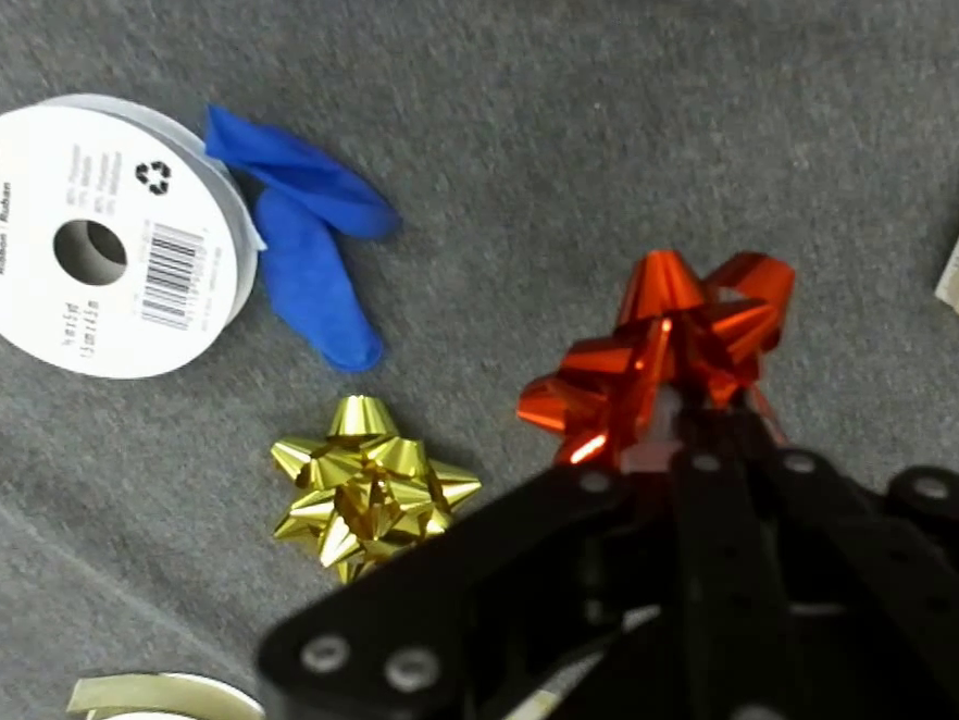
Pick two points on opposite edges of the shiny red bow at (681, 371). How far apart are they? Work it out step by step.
Physical size ~ 3.0 cm
Opposite edges: (618, 315), (722, 408)
Size in pixels = sqrt((722 - 618)**2 + (408 - 315)**2) = 140 px
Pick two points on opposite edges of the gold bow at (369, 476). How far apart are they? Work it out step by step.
Physical size ~ 4.8 cm
Opposite edges: (314, 546), (401, 436)
Size in pixels = sqrt((401 - 314)**2 + (546 - 436)**2) = 140 px
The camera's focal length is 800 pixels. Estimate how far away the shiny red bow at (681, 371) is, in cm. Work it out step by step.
Depth = focal length * physical size / size in pixels = 800 * 3.0 / 140 = 17.1 cm
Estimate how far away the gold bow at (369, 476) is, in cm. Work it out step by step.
Depth = focal length * physical size / size in pixels = 800 * 4.8 / 140 = 27.4 cm
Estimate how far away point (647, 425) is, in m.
0.15
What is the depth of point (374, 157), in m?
0.24
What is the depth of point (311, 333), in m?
0.25
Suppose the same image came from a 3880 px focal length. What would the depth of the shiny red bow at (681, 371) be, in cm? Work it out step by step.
Depth = focal length * physical size / size in pixels = 3880 * 3.0 / 140 = 83.1 cm
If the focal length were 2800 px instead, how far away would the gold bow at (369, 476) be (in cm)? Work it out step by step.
Depth = focal length * physical size / size in pixels = 2800 * 4.8 / 140 = 96.0 cm
